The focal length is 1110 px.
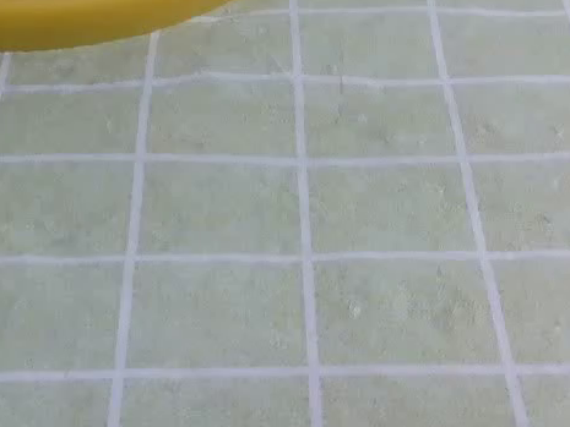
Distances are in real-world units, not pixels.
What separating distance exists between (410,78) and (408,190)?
0.054m

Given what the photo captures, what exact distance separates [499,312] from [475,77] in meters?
0.103

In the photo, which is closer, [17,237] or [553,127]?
[17,237]

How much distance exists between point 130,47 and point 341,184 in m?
0.096

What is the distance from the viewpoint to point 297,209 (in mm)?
316

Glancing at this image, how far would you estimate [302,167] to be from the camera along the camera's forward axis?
0.330 meters

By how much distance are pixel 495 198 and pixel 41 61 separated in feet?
0.510

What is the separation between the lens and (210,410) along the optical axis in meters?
0.264

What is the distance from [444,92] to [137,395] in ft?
0.493

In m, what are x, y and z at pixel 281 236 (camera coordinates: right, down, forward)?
(-0.001, 0.006, 0.308)

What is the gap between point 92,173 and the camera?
12.84 inches

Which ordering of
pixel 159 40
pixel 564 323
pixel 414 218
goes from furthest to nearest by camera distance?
pixel 159 40, pixel 414 218, pixel 564 323

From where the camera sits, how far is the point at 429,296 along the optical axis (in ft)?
0.958

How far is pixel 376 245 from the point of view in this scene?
0.306 meters

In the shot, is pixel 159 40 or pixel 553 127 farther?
pixel 159 40

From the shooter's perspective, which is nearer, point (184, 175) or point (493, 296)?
point (493, 296)

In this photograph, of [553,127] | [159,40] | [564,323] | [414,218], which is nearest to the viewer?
[564,323]

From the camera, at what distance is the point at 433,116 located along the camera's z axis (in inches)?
13.70

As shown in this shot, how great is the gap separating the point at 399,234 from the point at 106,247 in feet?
0.266

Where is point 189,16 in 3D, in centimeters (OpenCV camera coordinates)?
(-3.3, -6.8, 38.4)

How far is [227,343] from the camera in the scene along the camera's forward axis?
28.0cm

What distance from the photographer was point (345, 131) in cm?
34.2

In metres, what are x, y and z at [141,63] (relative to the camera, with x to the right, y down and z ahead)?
(-0.047, -0.050, 0.367)
